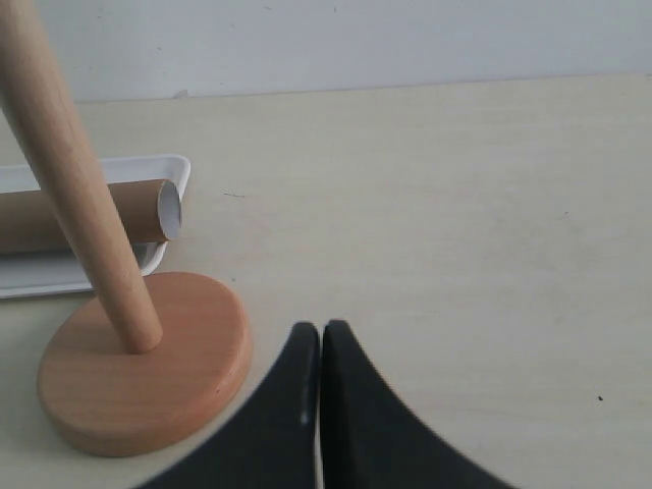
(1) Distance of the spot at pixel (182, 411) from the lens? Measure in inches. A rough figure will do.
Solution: Estimated at 11 in.
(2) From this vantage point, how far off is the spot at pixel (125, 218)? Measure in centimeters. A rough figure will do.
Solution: About 38 cm from the camera.
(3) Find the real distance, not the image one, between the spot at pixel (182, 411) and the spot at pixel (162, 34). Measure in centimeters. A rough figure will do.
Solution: ~50 cm
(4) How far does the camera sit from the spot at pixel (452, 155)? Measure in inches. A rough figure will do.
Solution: Depth: 20 in.
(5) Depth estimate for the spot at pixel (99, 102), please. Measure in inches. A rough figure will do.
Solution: About 27 in.
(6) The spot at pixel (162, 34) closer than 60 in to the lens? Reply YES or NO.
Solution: YES
